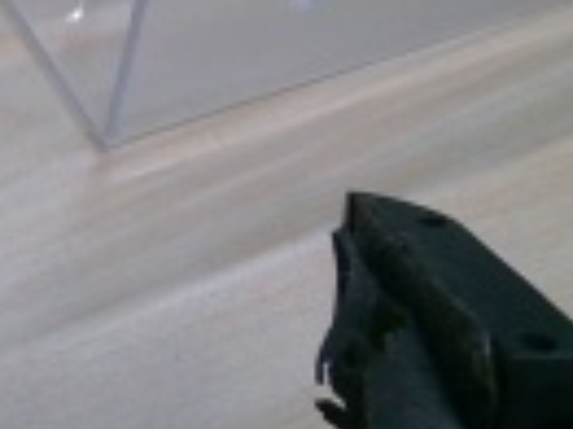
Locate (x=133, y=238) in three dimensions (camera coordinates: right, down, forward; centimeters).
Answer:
(-2.8, 0.4, 17.1)

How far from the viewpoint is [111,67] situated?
19.4 centimetres

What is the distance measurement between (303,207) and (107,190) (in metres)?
0.038

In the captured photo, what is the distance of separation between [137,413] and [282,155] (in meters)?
0.065

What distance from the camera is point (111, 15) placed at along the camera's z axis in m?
0.203

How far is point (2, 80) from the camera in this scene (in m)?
0.184

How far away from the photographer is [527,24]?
0.794 feet

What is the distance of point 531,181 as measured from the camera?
0.686 feet

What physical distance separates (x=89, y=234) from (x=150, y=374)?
0.029 m

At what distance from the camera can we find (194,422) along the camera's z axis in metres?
0.153

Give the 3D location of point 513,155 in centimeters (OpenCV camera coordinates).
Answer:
(4.6, -1.2, 21.3)

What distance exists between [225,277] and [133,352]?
24mm

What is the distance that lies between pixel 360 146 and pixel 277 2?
3.8 centimetres

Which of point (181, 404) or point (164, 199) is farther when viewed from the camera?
point (164, 199)

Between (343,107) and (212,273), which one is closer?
(212,273)

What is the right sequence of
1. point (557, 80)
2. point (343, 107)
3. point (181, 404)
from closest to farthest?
point (181, 404) → point (343, 107) → point (557, 80)

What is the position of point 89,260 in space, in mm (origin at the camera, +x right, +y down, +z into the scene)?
(-35, 8, 166)

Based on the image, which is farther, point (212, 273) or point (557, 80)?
point (557, 80)

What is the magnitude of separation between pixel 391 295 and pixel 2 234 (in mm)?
87

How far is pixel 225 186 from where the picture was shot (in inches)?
7.29

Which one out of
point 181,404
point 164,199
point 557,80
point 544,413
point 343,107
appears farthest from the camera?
point 557,80

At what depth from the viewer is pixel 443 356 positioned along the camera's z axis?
88mm

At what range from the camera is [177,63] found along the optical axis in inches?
6.84
